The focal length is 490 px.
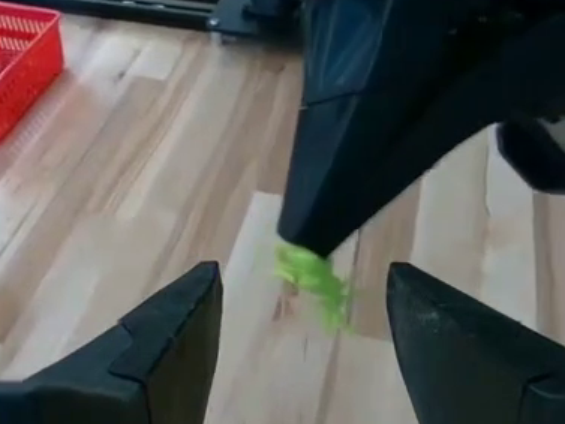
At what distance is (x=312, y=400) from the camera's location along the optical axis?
0.309 metres

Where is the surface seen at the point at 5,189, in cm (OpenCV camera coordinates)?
(-24.1, -1.9, 41.0)

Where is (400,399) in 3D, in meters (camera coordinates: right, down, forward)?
(0.074, 0.117, 0.308)

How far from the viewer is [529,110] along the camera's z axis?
0.120 metres

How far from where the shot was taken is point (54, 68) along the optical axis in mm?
487

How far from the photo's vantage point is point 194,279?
93 mm

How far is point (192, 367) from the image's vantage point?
0.078 m

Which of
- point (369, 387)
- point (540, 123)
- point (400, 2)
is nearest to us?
point (400, 2)

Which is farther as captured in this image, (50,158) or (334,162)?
(50,158)

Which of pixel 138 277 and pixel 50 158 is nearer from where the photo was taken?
pixel 138 277

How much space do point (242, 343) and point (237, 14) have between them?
0.354 m

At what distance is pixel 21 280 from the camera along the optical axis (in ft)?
1.180

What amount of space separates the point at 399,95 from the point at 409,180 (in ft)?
0.067

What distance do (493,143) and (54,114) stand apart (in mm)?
412

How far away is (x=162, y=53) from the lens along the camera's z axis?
1.695ft

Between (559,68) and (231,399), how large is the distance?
266mm

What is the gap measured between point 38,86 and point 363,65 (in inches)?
18.02

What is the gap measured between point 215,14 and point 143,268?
298mm

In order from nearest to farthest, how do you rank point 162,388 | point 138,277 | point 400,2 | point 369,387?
point 162,388, point 400,2, point 369,387, point 138,277

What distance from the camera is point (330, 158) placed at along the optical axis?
0.355 ft

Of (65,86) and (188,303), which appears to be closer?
(188,303)

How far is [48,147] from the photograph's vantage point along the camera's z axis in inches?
17.30

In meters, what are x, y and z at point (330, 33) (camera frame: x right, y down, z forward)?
(0.012, -0.046, 0.124)
